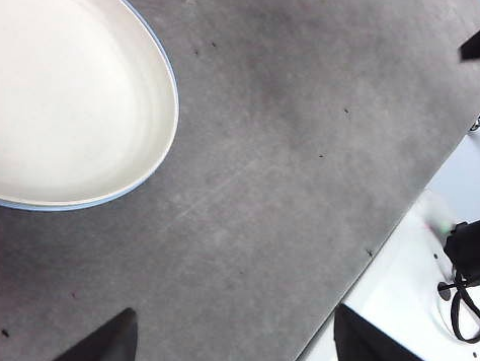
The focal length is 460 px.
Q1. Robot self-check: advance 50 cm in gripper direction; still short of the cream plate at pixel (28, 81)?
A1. No

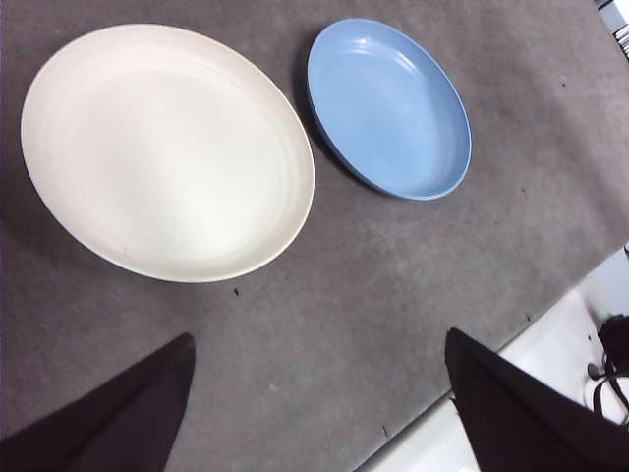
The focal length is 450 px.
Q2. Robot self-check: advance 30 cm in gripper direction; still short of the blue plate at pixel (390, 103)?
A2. Yes

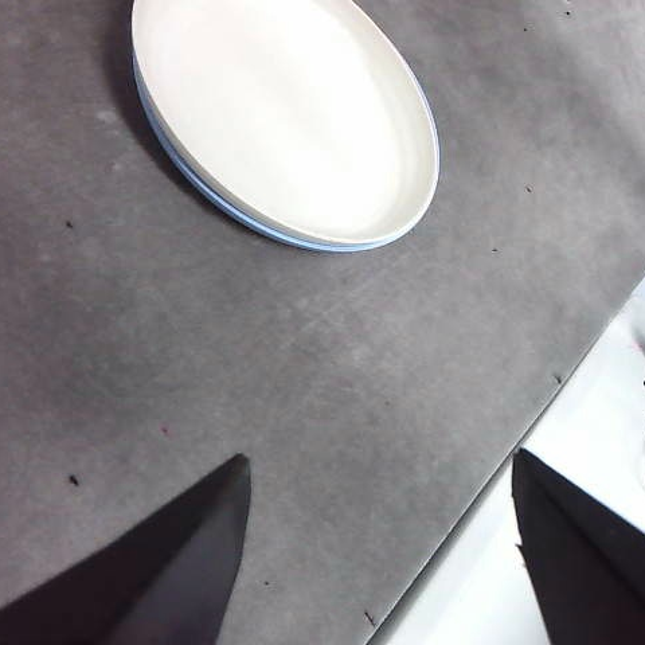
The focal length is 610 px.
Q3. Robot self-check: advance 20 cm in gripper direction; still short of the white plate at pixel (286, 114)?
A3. Yes

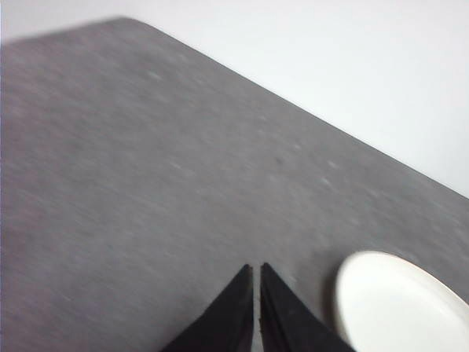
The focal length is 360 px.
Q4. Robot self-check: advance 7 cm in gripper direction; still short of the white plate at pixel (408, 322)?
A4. Yes

